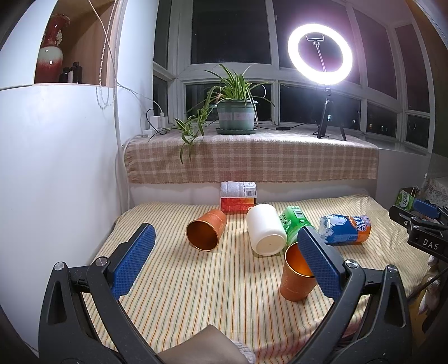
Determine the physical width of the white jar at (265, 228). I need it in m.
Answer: ~0.067 m
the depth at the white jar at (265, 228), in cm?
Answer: ~30.2 cm
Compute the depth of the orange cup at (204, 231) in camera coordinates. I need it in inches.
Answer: ~14.6 in
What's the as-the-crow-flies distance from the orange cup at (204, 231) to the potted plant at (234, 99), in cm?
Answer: ~41.1 cm
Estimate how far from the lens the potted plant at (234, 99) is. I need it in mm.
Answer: ~520 mm
